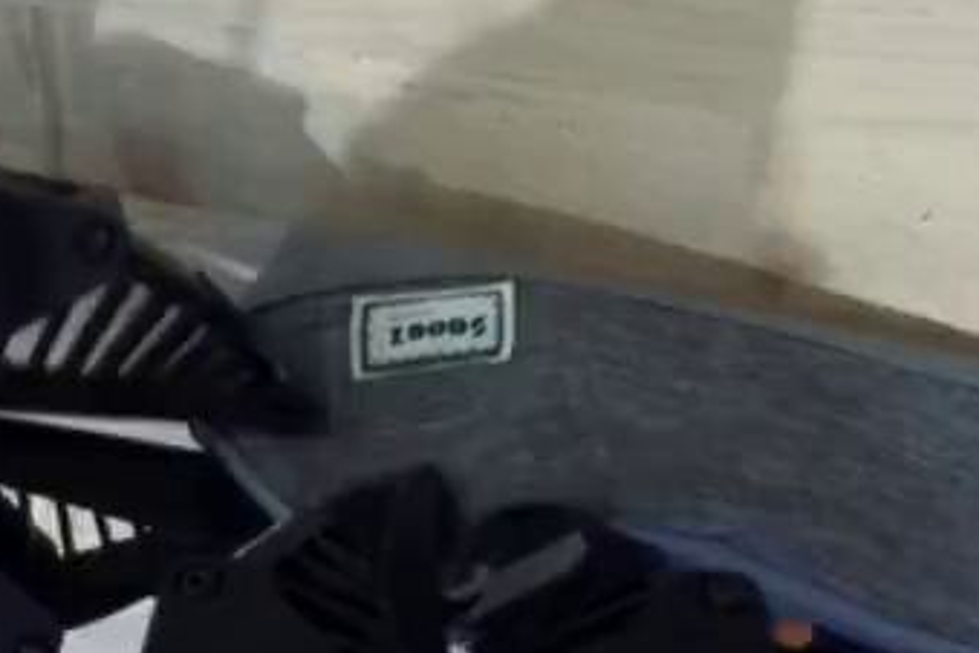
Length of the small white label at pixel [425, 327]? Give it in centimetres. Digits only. 3.5
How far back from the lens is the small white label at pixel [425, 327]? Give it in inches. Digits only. 9.2
